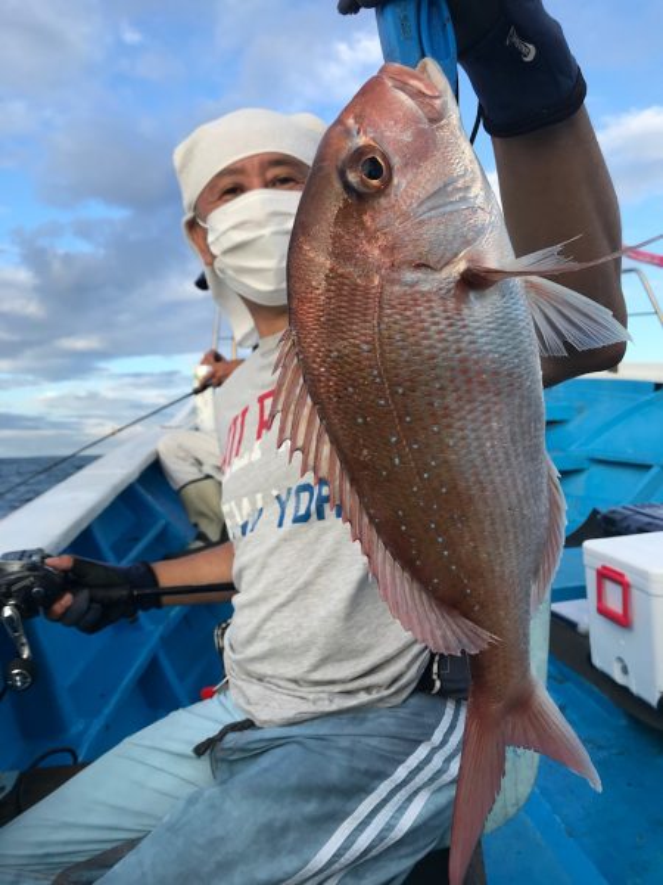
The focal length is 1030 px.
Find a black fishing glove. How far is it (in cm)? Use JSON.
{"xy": [106, 593], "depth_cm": 152.7}
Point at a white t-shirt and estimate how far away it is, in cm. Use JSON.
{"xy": [296, 577], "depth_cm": 125.0}
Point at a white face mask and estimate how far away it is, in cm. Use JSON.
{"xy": [254, 244], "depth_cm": 141.5}
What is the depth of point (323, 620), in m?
1.207
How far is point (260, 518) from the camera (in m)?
1.314
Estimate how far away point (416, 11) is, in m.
0.972
